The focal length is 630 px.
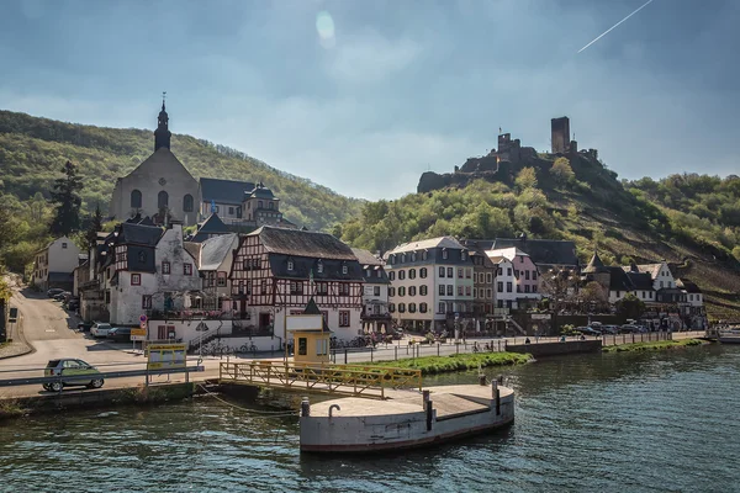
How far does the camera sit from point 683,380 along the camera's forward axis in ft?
154

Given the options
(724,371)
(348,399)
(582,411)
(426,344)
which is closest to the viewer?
(348,399)

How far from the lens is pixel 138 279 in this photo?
191 ft

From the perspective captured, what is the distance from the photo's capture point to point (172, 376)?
38156 millimetres

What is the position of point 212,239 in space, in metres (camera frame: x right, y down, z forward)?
(-17.73, -0.76, 71.25)

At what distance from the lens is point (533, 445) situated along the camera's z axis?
26.2 meters

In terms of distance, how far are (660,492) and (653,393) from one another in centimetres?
2145

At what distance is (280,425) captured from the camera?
29750 mm

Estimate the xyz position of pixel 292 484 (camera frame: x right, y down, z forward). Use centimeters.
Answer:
(-251, 778, 2061)

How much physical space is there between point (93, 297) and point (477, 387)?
152ft

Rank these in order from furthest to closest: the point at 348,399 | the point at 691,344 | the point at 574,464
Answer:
the point at 691,344, the point at 348,399, the point at 574,464

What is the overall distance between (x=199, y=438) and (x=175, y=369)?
34.6 ft

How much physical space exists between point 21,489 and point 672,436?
25.6 m

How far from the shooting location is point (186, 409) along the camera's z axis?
3219cm

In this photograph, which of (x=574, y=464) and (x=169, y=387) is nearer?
(x=574, y=464)

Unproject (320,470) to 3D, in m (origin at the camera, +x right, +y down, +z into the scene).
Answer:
(-1.75, 7.86, 22.20)

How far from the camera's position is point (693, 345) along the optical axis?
7962cm

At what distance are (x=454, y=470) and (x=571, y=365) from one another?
119ft

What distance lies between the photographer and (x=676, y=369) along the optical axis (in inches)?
2132

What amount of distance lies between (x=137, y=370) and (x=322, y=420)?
1675 centimetres

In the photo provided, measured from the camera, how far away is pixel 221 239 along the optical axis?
6900 centimetres

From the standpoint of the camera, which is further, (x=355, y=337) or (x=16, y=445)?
(x=355, y=337)

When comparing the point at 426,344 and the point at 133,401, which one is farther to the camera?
the point at 426,344
